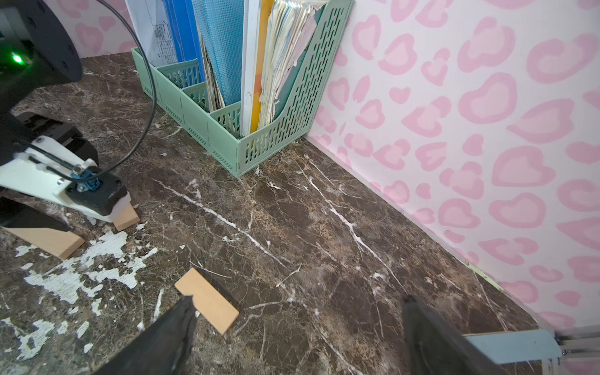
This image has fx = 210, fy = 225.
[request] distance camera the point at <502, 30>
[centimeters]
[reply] 29.2 centimeters
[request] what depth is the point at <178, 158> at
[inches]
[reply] 16.2 inches
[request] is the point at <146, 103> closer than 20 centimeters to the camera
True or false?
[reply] false
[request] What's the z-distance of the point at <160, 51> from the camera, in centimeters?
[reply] 43.2 centimeters
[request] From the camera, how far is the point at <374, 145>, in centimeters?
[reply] 48.4 centimeters
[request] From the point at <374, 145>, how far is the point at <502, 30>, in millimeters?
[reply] 248 millimeters
